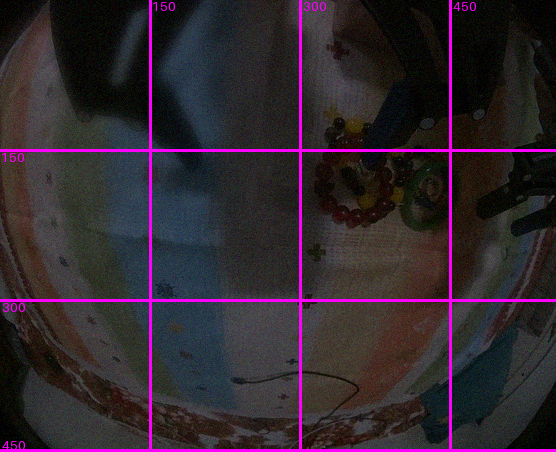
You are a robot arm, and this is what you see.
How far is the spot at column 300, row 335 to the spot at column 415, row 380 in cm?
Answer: 36.2 cm
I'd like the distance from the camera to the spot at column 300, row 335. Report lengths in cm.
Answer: 22.0 cm
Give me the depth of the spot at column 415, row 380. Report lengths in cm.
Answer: 30.2 cm
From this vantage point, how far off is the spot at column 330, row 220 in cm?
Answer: 17.2 cm
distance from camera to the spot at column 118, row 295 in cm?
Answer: 19.7 cm
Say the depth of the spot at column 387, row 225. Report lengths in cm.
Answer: 17.8 cm
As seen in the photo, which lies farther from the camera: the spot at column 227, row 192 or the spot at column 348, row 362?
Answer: the spot at column 348, row 362
